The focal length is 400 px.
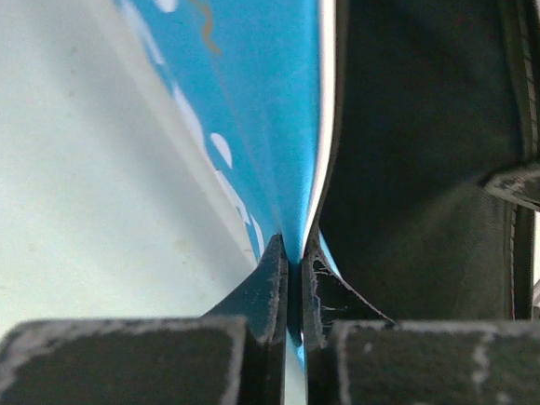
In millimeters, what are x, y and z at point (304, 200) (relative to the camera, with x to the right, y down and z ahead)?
(10, -1, 116)

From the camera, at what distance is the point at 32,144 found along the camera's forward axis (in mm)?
258

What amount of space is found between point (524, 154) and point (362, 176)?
8.0 cm

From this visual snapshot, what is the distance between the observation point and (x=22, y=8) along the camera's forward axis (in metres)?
0.27

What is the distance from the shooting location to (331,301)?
0.09 meters

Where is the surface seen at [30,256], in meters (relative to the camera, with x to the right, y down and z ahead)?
(-0.141, 0.032, 0.248)

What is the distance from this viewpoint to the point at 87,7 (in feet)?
0.95

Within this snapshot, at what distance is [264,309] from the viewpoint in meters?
0.08

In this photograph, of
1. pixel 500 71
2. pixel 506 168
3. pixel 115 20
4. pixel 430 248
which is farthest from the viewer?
pixel 115 20

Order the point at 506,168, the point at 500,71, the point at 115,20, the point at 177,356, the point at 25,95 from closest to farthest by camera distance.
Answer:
the point at 177,356
the point at 500,71
the point at 506,168
the point at 25,95
the point at 115,20

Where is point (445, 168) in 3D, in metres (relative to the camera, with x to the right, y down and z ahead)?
(0.091, -0.018, 0.200)

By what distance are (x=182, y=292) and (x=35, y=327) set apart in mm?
267

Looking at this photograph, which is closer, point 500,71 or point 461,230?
point 500,71

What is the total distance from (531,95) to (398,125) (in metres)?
0.06

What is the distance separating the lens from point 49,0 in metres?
0.28

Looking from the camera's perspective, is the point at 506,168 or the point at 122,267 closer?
the point at 506,168

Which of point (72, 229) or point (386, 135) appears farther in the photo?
point (72, 229)

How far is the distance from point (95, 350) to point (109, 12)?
31.9 centimetres

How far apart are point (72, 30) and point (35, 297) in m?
0.18

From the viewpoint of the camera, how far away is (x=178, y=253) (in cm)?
29.7

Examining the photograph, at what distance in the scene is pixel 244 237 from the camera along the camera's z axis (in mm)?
327

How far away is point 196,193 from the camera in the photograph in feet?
1.02
